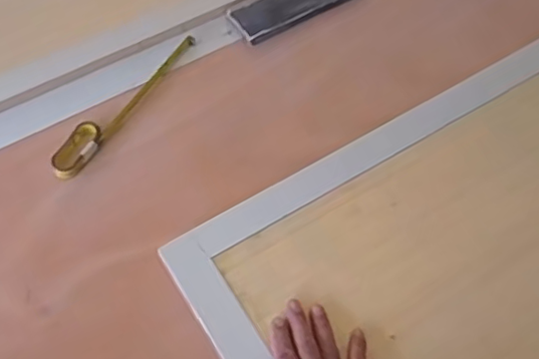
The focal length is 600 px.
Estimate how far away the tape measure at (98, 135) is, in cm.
81.4
